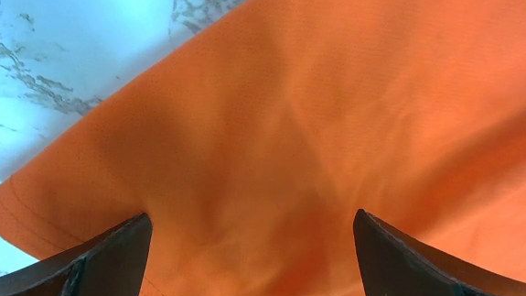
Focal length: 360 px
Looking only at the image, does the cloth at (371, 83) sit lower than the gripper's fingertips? No.
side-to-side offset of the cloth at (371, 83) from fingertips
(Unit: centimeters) For the cloth at (371, 83): 4.7 centimeters right.
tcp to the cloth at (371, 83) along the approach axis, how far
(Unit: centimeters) The cloth at (371, 83) is 3.5 centimeters ahead.
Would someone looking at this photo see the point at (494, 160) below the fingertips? No.
